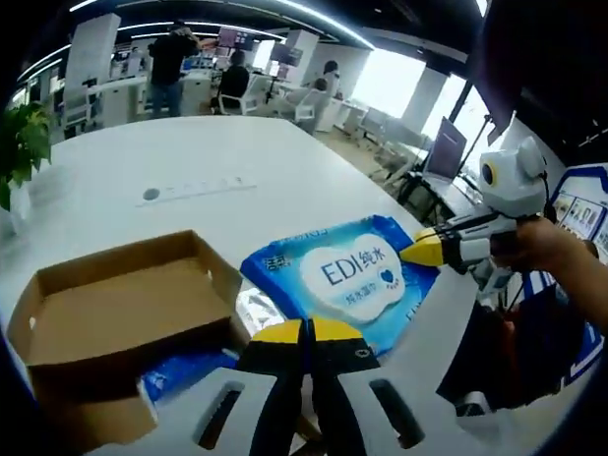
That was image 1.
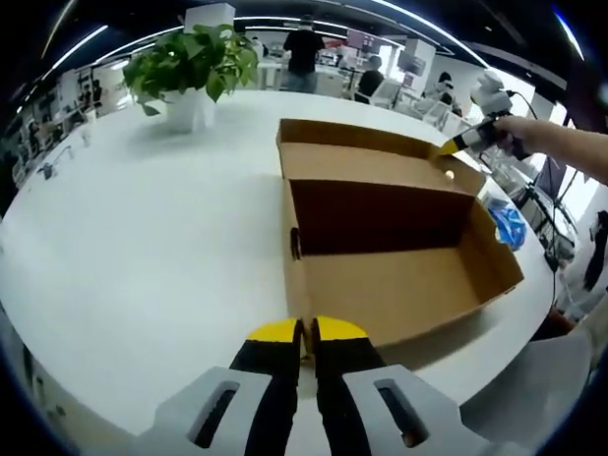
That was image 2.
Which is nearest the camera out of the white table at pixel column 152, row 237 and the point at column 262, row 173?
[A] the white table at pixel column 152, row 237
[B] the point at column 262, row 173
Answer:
[A]
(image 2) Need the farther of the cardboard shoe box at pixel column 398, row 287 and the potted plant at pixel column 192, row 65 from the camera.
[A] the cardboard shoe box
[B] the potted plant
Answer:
[B]
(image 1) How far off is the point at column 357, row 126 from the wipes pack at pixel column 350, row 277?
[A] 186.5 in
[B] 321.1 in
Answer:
[A]
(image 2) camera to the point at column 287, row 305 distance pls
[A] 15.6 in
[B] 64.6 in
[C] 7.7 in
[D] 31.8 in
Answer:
[C]
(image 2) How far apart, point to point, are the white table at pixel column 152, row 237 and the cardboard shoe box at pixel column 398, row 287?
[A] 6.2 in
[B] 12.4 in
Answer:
[B]
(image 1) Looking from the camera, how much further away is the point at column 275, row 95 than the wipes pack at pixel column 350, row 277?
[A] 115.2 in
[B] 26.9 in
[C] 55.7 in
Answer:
[A]
